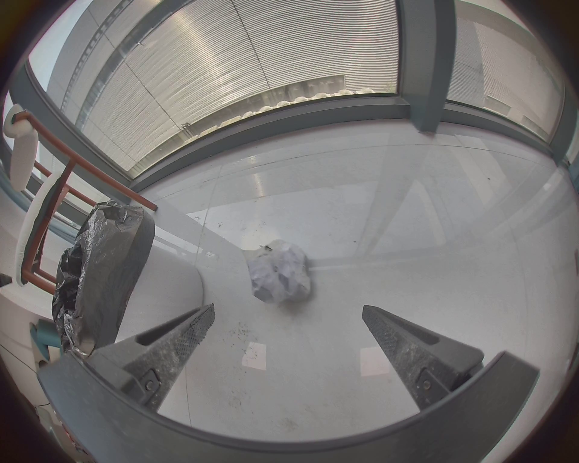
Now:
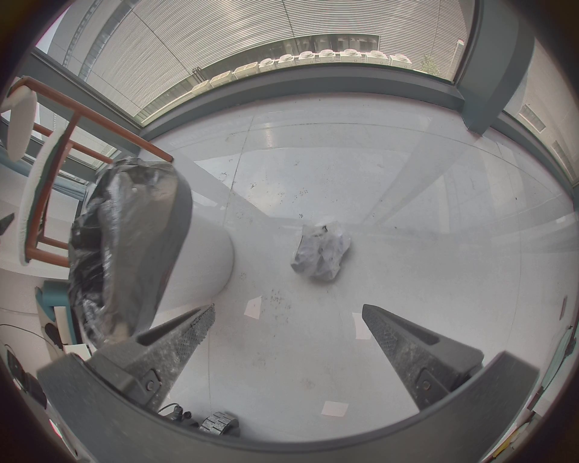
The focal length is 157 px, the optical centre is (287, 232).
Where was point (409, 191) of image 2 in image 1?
[367, 203]
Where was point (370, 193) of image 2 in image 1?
[327, 214]
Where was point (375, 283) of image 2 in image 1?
[344, 304]
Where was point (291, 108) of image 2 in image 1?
[254, 153]
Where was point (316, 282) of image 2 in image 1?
[282, 310]
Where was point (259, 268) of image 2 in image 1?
[227, 301]
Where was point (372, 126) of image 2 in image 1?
[325, 153]
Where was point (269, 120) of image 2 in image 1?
[236, 166]
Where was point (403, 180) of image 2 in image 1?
[359, 195]
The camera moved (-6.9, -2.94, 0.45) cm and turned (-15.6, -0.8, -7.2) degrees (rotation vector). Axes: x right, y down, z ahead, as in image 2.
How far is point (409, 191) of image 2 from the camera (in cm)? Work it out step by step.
Match in image 1: (367, 203)
Lens distortion: too large to triangulate
Estimated depth ≈ 25.4 cm
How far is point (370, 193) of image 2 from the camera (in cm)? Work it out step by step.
Match in image 1: (327, 214)
Lens distortion: too large to triangulate
Estimated depth ≈ 27.3 cm
